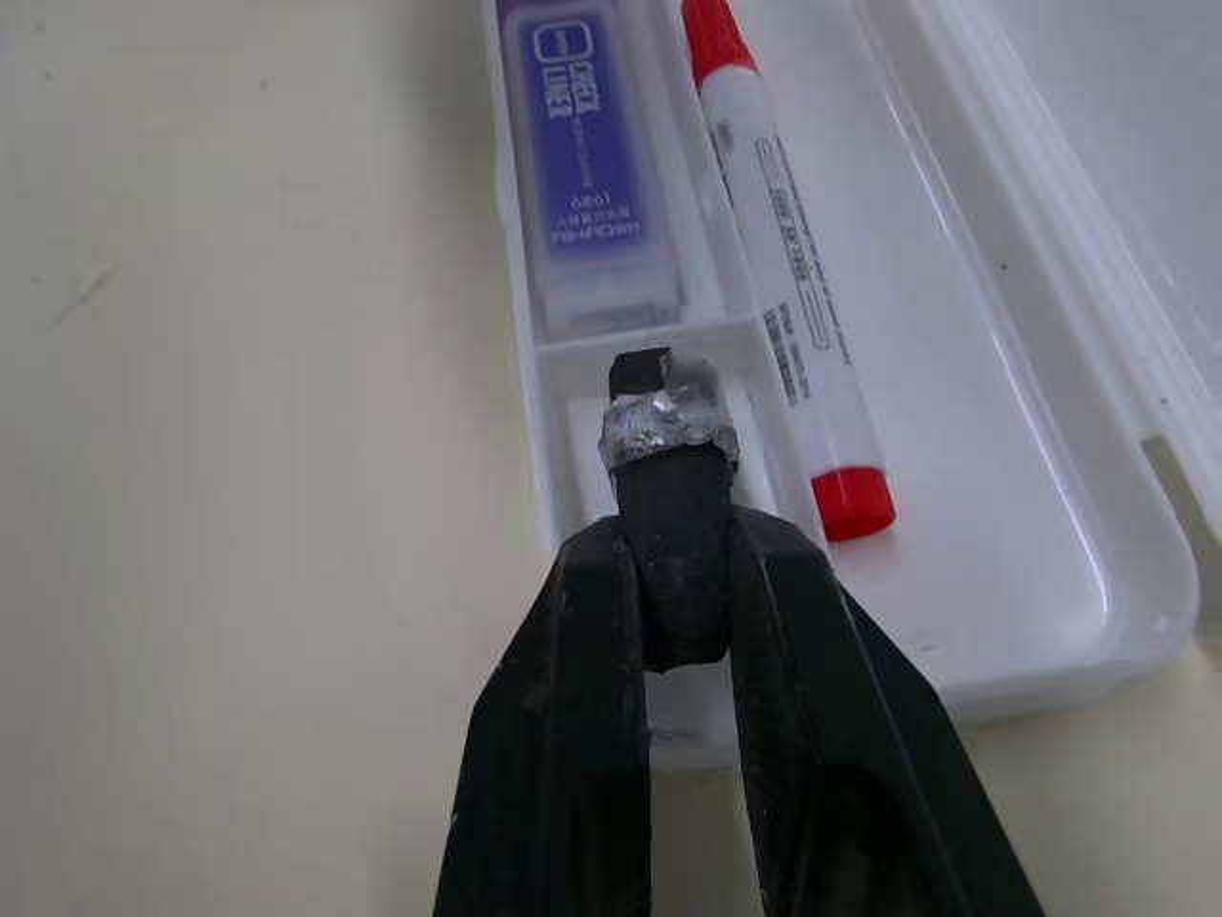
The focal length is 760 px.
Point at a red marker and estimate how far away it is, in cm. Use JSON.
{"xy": [783, 289], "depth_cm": 12.9}
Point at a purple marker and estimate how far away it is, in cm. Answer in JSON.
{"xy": [590, 170], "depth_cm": 13.7}
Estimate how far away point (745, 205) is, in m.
0.137
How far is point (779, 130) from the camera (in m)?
0.157
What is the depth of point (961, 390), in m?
0.131
